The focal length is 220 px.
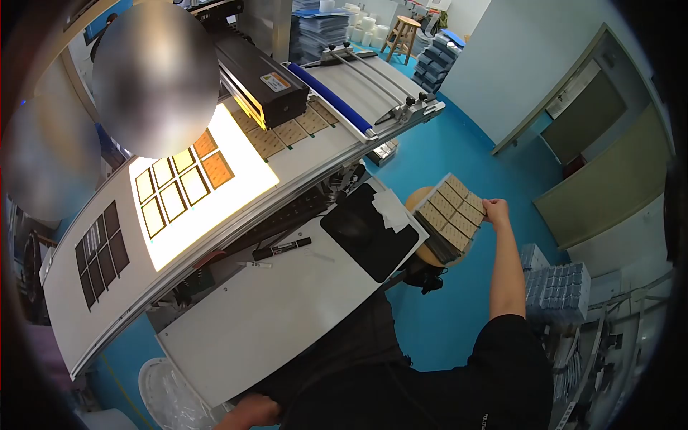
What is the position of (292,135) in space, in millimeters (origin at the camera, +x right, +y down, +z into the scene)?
(-119, -161, 432)

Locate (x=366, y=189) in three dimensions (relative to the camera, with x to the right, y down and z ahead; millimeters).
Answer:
(46, -64, 604)

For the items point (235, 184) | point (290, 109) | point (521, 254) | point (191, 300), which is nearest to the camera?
point (290, 109)

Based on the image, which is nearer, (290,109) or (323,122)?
(290,109)

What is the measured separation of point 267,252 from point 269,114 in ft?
0.99

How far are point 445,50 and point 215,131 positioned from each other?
247.2 centimetres

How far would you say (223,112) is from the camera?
0.43m

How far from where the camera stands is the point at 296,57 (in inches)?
57.00

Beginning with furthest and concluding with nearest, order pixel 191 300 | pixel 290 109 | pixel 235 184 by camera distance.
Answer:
pixel 191 300 → pixel 235 184 → pixel 290 109

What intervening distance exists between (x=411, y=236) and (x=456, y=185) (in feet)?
0.89

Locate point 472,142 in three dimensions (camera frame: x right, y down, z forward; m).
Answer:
(1.295, -0.731, 1.967)

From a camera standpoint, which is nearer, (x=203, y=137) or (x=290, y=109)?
(x=290, y=109)

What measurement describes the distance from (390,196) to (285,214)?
0.936 ft

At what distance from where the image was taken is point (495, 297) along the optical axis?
399 mm

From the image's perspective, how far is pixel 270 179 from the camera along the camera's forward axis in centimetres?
38.4

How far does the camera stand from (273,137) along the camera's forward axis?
0.42 meters

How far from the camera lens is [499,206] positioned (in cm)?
56.6

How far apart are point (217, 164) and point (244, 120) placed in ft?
0.42

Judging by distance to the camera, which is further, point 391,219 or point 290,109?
point 391,219

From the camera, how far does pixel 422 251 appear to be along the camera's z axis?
25.13 inches

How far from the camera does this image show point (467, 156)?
2.04 metres

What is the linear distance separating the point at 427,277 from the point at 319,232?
1.968ft

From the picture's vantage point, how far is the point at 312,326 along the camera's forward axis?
0.48 meters
